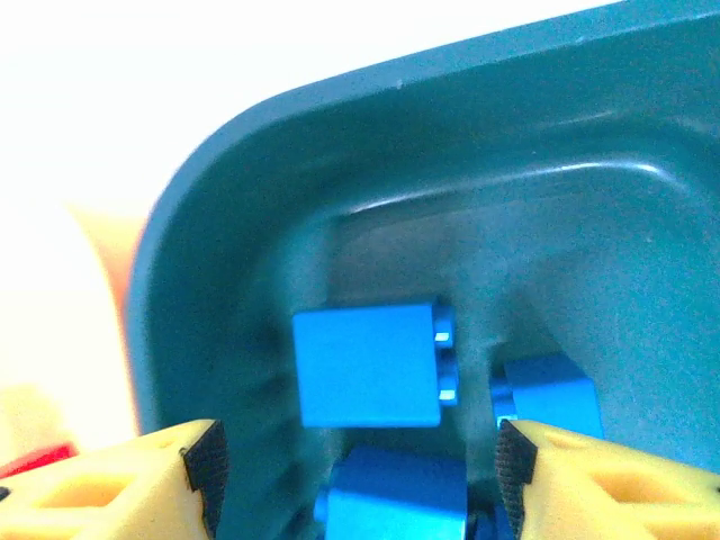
Is the spot at column 77, row 308 less than 40 centimetres from the camera?
Answer: Yes.
Does the camera see the spot at column 172, row 168 from a shorter distance than the spot at column 432, row 330?
Answer: No.
What's the camera depth reading for the spot at column 498, row 510? No need to be exact.
Answer: 14 centimetres.
Is the blue brick at pixel column 396, row 495 less than 6 centimetres out from the lens?
Answer: No.
